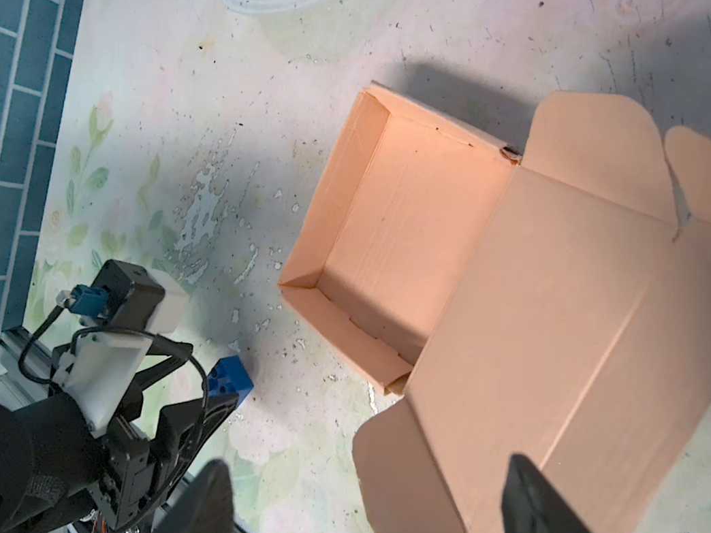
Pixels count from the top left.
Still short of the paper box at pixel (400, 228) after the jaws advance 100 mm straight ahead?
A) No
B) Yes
B) Yes
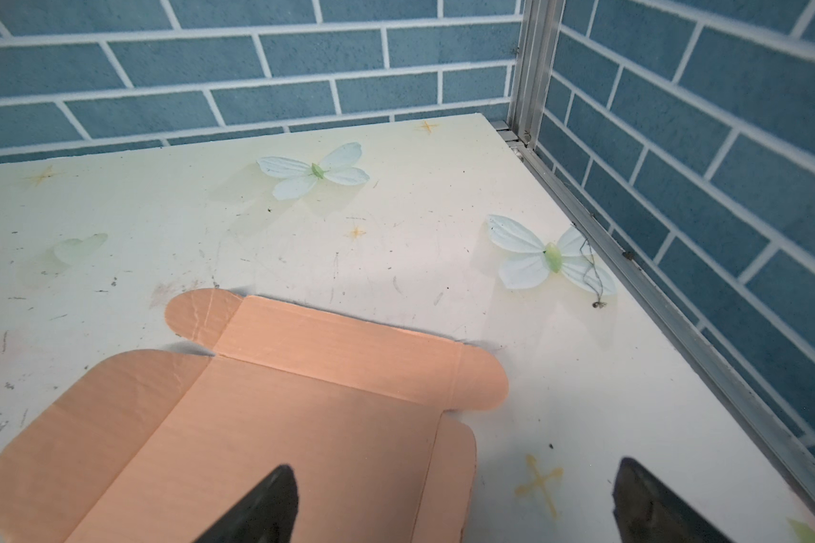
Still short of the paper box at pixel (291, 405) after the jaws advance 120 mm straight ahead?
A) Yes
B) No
B) No
